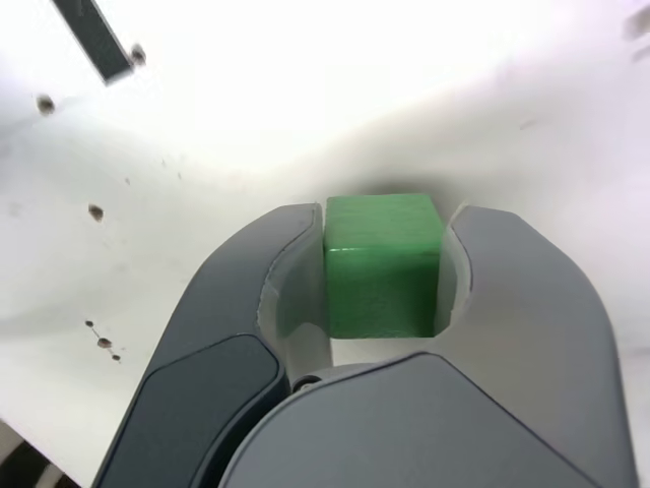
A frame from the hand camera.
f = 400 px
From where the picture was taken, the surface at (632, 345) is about 29 centimeters away.
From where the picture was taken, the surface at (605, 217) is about 24 centimeters away.
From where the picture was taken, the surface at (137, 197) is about 25 centimeters away.
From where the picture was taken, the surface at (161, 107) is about 22 centimeters away.
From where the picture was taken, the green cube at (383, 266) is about 12 centimeters away.
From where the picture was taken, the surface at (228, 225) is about 26 centimeters away.
